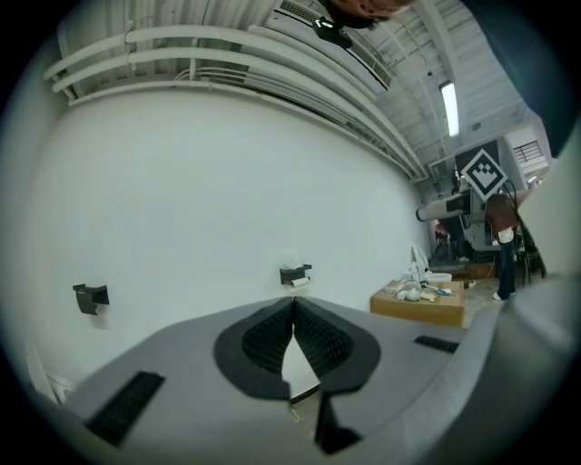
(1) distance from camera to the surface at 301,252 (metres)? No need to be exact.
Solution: 0.86 m
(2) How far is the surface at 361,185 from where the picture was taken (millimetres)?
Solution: 1359 mm
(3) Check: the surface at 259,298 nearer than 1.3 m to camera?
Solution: Yes
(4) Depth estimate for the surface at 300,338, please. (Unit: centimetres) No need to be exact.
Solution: 9 cm
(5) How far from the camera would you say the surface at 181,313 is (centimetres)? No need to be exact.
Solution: 49 cm
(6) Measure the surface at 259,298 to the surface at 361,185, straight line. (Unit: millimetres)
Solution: 1446 mm
